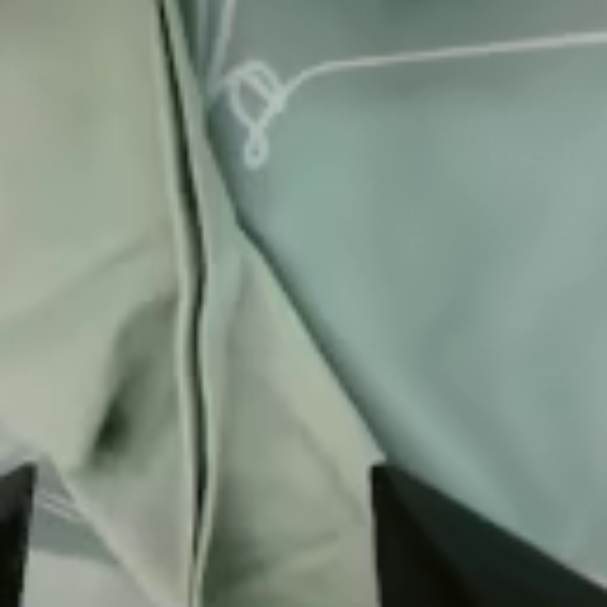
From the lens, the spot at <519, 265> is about 212 millimetres away.
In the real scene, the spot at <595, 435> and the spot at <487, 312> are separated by 34 millimetres, point to point.
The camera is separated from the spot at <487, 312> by 222 millimetres.
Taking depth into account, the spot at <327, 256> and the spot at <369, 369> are 30 millimetres apart.
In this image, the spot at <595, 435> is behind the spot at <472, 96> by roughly 36 millimetres.
